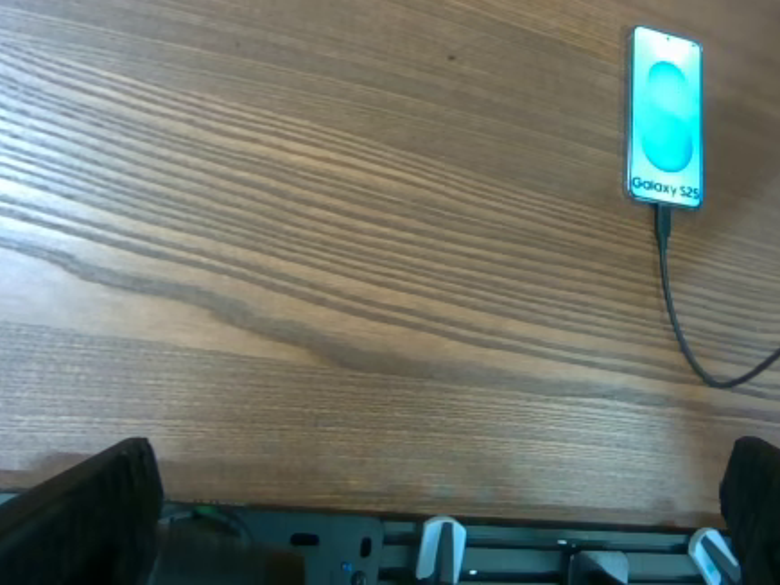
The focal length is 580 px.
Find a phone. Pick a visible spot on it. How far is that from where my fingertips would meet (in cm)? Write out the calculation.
Where the fingertips would meet: at (440, 469), depth ≈ 9.5 cm
Phone: at (666, 103), depth ≈ 46.6 cm
Forward = object depth - fingertip depth = 46.6 - 9.5 = 37.1 cm
Right of the fingertips ≈ 17.8 cm
Down from the fingertips ≈ -16.3 cm
Straight-line distance = √(forward² + right² + down²) = √(37.1² + 17.8² + (-16.3)²) = 44.3 cm
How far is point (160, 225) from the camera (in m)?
0.34
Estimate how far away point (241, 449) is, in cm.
33.8
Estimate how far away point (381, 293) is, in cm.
37.6
